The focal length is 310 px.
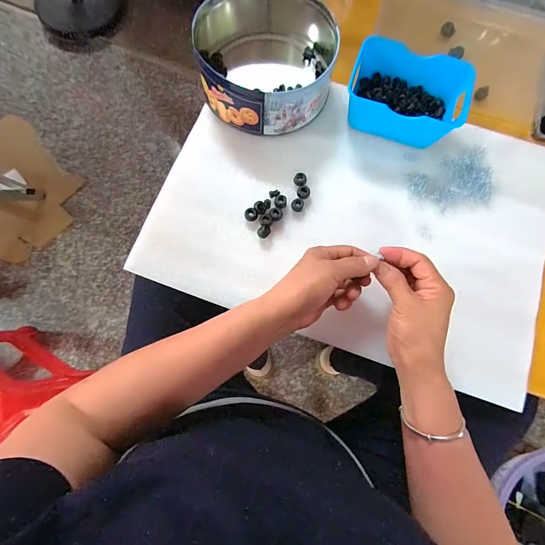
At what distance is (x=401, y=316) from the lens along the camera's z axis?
0.31 m

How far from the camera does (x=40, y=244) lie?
95.0cm

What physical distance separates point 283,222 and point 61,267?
2.752 feet

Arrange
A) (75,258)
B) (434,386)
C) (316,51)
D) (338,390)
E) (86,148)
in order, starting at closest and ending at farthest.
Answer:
(434,386) → (316,51) → (338,390) → (75,258) → (86,148)

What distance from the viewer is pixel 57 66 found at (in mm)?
1144

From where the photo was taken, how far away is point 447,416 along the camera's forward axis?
29.8 cm

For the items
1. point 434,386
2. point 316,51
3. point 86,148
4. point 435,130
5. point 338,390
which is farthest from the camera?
point 86,148

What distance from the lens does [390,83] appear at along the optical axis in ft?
1.46

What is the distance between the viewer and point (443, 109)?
0.44m

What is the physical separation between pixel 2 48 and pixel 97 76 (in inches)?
16.04

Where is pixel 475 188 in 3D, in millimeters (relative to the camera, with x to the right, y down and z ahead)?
(277, -115, 425)

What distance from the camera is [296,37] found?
1.544 ft

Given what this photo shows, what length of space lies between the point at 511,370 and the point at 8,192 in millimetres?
1287

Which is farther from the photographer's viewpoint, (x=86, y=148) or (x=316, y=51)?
(x=86, y=148)

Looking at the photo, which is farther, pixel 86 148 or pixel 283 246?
pixel 86 148

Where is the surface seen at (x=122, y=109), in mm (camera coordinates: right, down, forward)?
(-516, -561, 1068)

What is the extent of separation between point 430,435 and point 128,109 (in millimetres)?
1228

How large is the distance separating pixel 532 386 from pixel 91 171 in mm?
1232

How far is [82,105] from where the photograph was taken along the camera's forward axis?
109.5 centimetres

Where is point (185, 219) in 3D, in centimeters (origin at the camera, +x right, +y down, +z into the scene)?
(-11.4, -6.9, 40.4)

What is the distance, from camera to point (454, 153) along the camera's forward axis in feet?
1.45

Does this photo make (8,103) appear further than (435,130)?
Yes

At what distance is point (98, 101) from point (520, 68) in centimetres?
120.2
